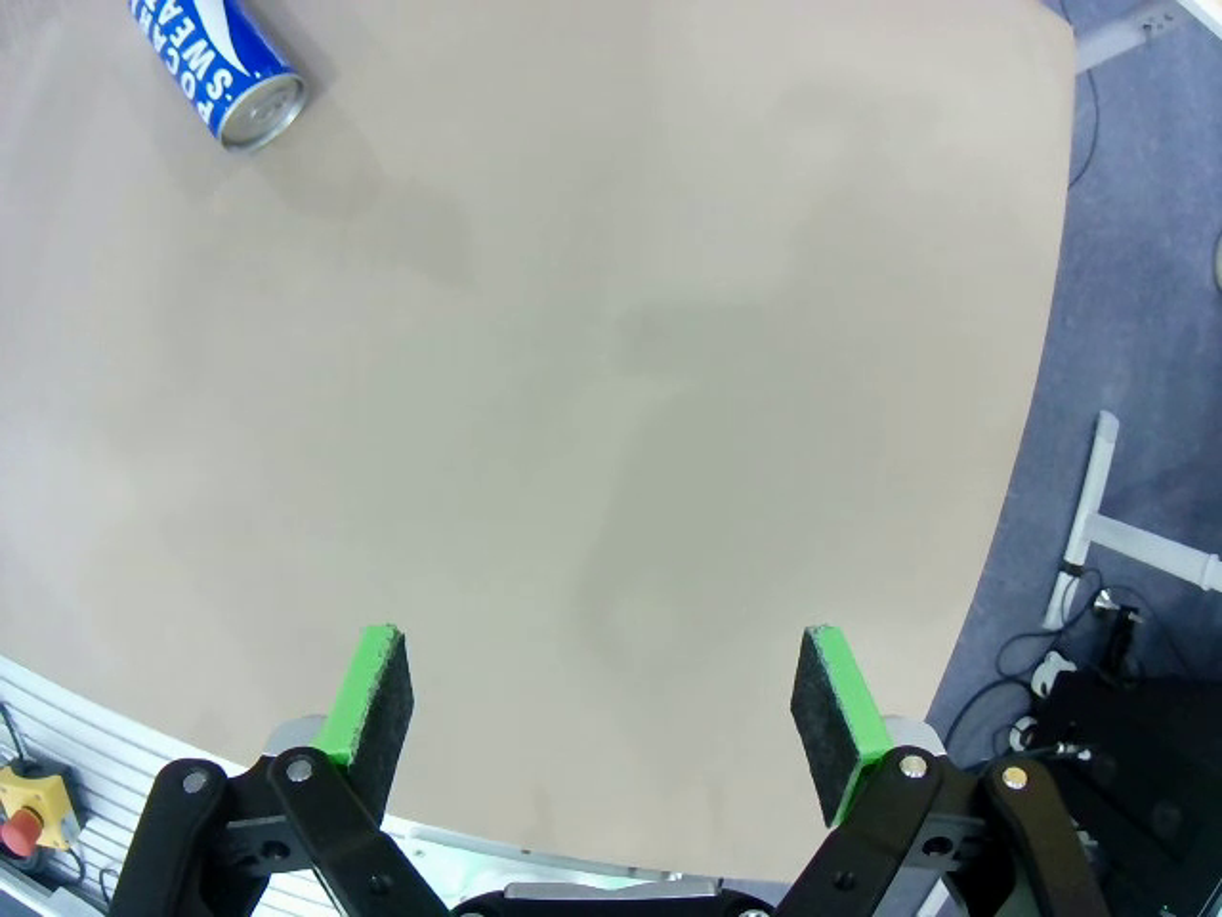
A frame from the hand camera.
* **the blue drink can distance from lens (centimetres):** 25.2
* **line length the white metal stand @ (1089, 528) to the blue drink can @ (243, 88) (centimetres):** 157.2
